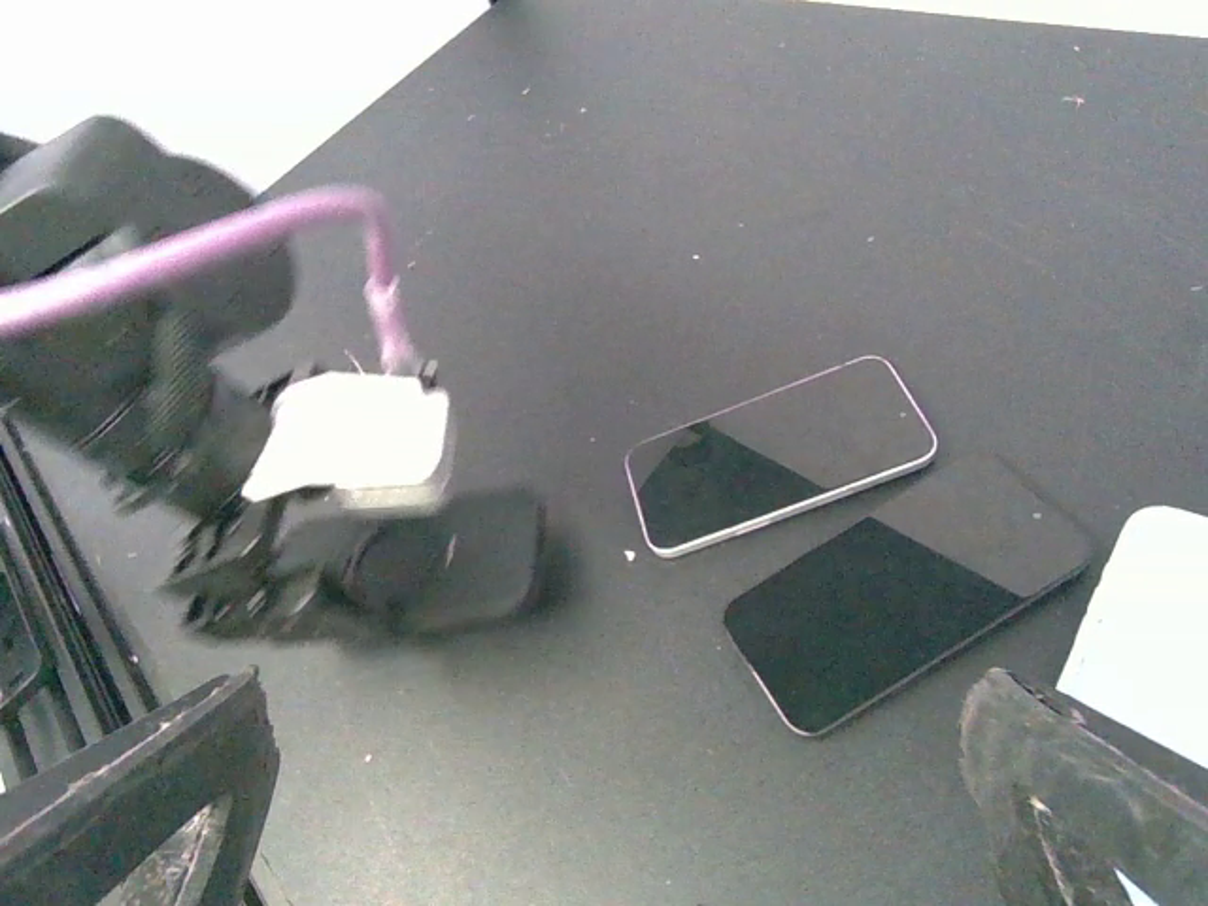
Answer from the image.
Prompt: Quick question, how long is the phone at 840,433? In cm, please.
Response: 14.8

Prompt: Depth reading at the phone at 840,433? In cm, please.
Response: 36.9

